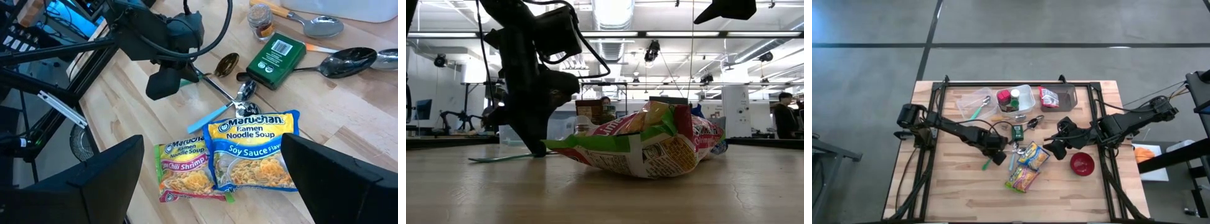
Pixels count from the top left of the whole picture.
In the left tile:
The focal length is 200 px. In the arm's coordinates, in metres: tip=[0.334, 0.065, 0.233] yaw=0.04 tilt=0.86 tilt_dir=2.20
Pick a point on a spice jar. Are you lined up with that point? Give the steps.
Spice jar: pixel (260, 18)
Where the gripper would land if lowered straight down: (293, 166)
Offset right in the image ≈ -0.012 m
Offset up in the image ≈ 0.236 m
Image right, in the arm's axes = (cos(yaw), sin(yaw)) = (cos(0.04), sin(0.04)) = (0.999, 0.040)
Image up, in the arm's axes = (-sin(yaw), cos(yaw)) = (-0.040, 0.999)
Move = offset right × image right + offset up × image up = -0.012 × (0.999, 0.040) + 0.236 × (-0.040, 0.999) = (-0.021, 0.235) m
Goal = tip + move = (0.334, 0.065) + (-0.021, 0.235) = (0.313, 0.300) m
Length of the move = √((-0.021)² + 0.235²) = 0.236 m
Lined up (within 0.02 m)? 0.236 ≥ 0.02, so no
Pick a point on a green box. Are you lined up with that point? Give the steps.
Green box: pixel (277, 56)
Where the gripper would land if lowered straight down: (293, 166)
Offset right in the image ≈ 0.004 m
Offset up in the image ≈ 0.170 m
Image right, in the arm's axes = (cos(yaw), sin(yaw)) = (cos(0.04), sin(0.04)) = (0.999, 0.040)
Image up, in the arm's axes = (-sin(yaw), cos(yaw)) = (-0.040, 0.999)
Move = offset right × image right + offset up × image up = 0.004 × (0.999, 0.040) + 0.170 × (-0.040, 0.999) = (-0.003, 0.170) m
Goal = tip + move = (0.334, 0.065) + (-0.003, 0.170) = (0.331, 0.235) m
Length of the move = √((-0.003)² + 0.170²) = 0.170 m
Lined up (within 0.02 m)? 0.170 ≥ 0.02, so no
